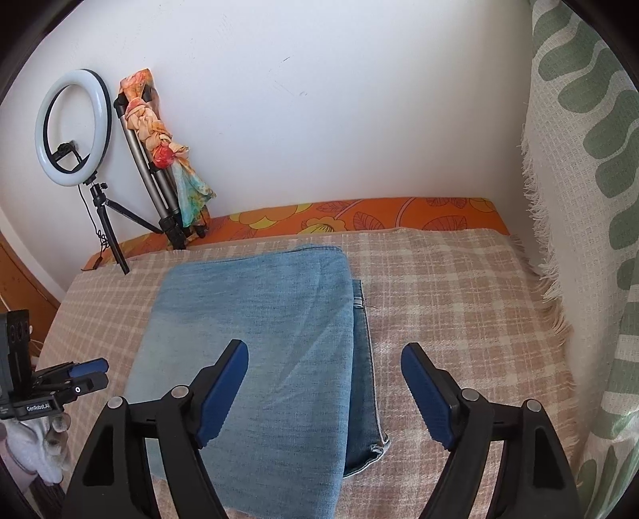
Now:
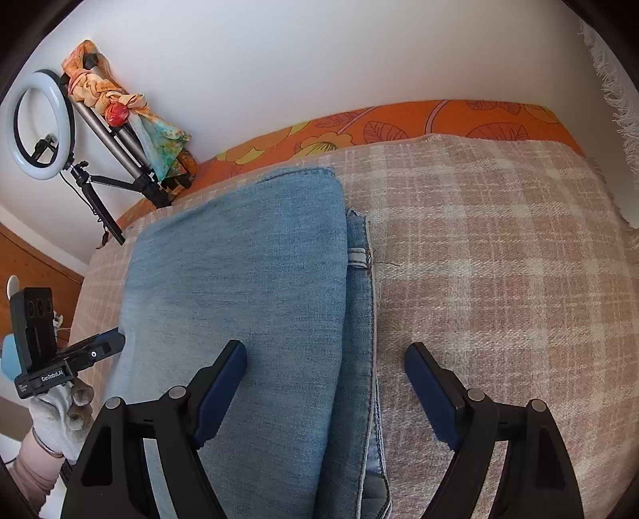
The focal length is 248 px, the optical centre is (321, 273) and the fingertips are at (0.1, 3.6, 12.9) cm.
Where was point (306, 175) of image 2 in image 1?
[327, 250]
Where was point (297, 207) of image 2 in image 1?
[324, 269]
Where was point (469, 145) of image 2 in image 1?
[423, 236]
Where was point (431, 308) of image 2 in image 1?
[396, 330]
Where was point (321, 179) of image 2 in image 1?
[337, 253]
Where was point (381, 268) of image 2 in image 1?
[368, 310]
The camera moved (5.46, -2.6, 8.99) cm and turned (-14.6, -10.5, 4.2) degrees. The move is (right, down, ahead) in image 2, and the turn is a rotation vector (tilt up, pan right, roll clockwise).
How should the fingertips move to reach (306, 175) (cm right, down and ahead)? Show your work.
Match in image 1: (327, 250)
Lens distortion: small
Corrected for the turn = (327, 250) rotated by (14.6, 10.5, -4.2) degrees = (371, 180)
Parallax in x = 371 − 306 = 65 px
Pixels from centre = 371 − 321 = 50 px
Depth = (focal length × move right − pixels from centre × move ahead) / parallax = (248 × 5.46 − 50 × 8.99) / 65 = (1354.08 − 449.5) / 65 = 904.58 / 65 = 13.9 cm
Right of the camera ≈ -0.9 cm
Down from the camera ≈ -5.8 cm
Offset = (right, down, depth) − fingertips = (-0.9, -5.8, 13.9) − (0.1, 3.6, 12.9) = (-1.0, -9.4, 1.0) cm
Between the fingers? no
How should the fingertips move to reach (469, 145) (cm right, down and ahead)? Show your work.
Match in image 1: (423, 236)
Lens distortion: too large to triangulate
Estimated depth ≈ 14.5 cm
Right of the camera ≈ 11.3 cm
Down from the camera ≈ -9.8 cm
Offset = (right, down, depth) − fingertips = (11.3, -9.8, 14.5) − (0.1, 3.6, 12.9) = (11.2, -13.4, 1.6) cm
Between the fingers? no
